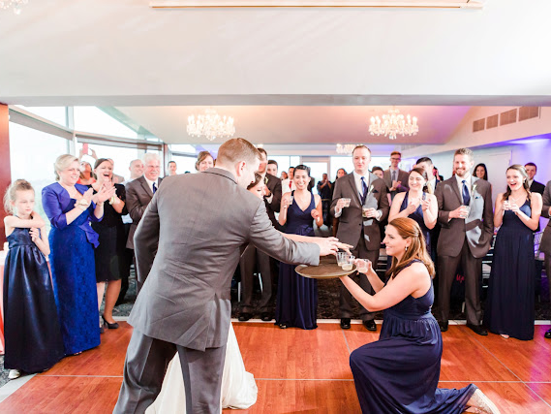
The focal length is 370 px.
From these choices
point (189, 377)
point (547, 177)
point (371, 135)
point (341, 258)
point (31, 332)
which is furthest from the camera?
point (371, 135)

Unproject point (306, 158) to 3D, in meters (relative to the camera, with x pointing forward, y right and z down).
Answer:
(19.50, 1.66, -2.58)

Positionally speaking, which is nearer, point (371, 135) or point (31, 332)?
point (31, 332)

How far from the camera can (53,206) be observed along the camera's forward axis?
3.02 metres

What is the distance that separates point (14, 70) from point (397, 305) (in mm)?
4379

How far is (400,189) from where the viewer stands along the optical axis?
195 inches

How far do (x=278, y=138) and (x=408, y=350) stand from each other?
9557mm

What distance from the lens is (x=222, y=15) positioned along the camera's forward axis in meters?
3.66

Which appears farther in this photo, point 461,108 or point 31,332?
point 461,108

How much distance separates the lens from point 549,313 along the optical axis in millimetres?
4294

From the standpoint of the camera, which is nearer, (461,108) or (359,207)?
(359,207)

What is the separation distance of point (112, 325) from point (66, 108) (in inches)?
189

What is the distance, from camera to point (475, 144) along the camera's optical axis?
10068 mm

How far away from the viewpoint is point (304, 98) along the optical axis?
4237 millimetres

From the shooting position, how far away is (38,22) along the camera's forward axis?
3.69m

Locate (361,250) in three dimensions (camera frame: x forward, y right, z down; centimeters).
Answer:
(380, 90, 46)

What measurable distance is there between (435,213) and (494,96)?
1.58 m

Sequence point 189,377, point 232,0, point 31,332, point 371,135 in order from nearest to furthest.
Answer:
point 189,377
point 31,332
point 232,0
point 371,135

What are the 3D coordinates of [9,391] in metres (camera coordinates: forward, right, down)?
(2.69, -1.91, 1.32)

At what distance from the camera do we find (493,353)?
3.26 metres

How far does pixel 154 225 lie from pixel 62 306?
1.90 m

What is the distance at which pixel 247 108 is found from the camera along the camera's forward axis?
32.5 ft

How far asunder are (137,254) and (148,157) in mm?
2062
